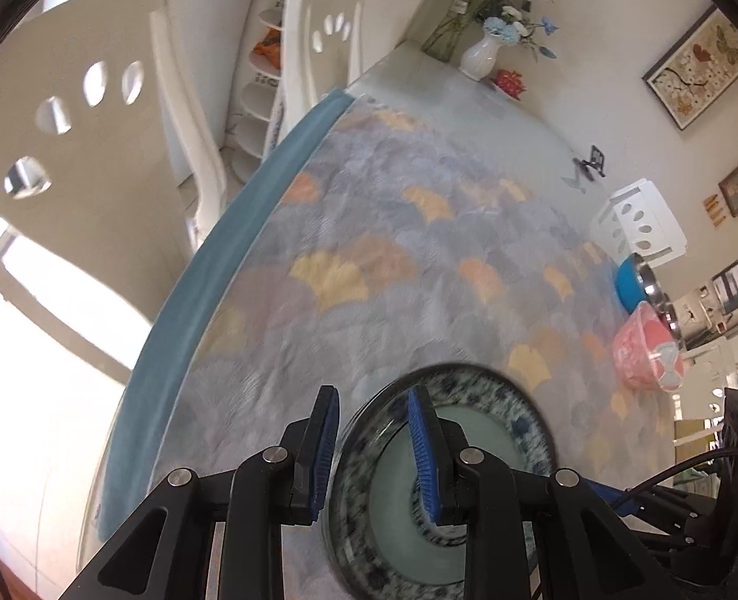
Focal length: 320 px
Depth to pixel 432,56, please.
Roughly 68.6 cm.

which is deeper pixel 116,227 or pixel 545,211
Pixel 545,211.

Distance between pixel 432,56 and pixel 295,213 please
Roughly 80.6 cm.

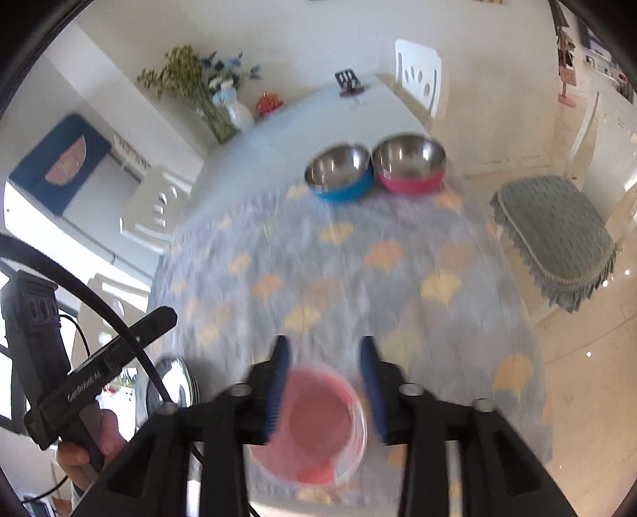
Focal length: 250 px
Depth to pixel 363,315, please.
Roughly 31.1 cm.

which is deeper pixel 213,218 or pixel 504,151
Pixel 504,151.

Distance between pixel 363,315 and pixel 163,170 please
Roughly 96.7 cm.

